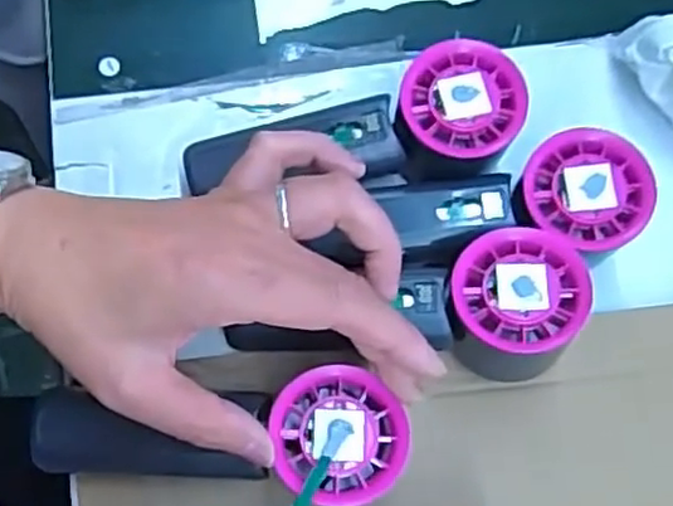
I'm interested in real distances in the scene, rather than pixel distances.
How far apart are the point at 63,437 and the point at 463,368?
0.19 m

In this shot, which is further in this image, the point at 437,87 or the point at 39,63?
the point at 39,63

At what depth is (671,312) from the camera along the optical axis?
407mm

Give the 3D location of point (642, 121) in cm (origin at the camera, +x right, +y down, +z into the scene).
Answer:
(16.0, -6.8, 44.8)

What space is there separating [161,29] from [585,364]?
0.28m

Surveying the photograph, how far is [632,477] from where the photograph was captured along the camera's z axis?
0.39m

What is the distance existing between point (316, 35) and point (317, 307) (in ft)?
0.67

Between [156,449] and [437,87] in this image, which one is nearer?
[156,449]

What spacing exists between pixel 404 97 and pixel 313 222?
0.330 feet

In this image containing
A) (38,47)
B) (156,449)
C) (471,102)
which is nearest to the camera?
(156,449)

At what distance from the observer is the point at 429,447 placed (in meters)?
0.38

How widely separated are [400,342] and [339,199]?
0.195 ft

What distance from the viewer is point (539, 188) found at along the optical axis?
376 mm

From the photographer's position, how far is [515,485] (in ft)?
1.25

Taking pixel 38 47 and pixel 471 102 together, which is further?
pixel 38 47

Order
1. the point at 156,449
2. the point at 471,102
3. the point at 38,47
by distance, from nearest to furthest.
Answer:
the point at 156,449 < the point at 471,102 < the point at 38,47

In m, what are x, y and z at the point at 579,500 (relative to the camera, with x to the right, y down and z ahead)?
(0.113, 0.116, 0.381)

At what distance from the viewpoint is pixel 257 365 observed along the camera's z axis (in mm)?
381

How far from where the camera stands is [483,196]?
1.247ft

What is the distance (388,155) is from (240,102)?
0.302 feet

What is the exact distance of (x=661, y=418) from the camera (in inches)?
15.56

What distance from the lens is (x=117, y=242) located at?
0.948 feet

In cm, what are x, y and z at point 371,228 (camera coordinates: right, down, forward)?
(1.3, -0.9, 31.3)
